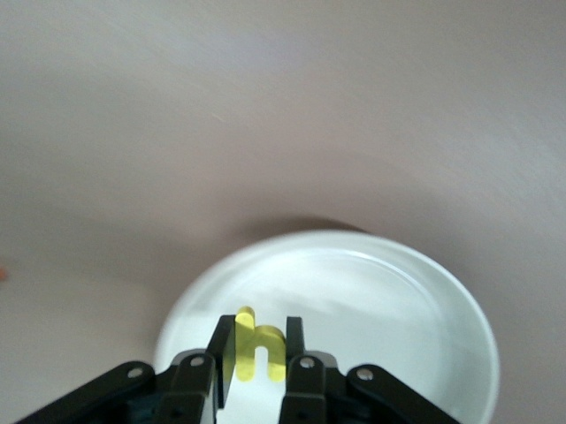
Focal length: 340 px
Next, the distance between the spot at <215, 299> and the spot at <528, 347>. [centimeters] Leave out the unit.
20.1
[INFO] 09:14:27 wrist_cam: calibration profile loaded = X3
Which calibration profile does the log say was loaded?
Profile X3.
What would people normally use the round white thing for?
Serving or holding food.
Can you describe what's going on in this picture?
A black two-fingered gripper is holding a small yellow piece shaped like a lowercase h. Below it is a round white plate on a plain, pale surface, with a bit of something orange at the left edge.
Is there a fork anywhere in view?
No, there is no fork in view.
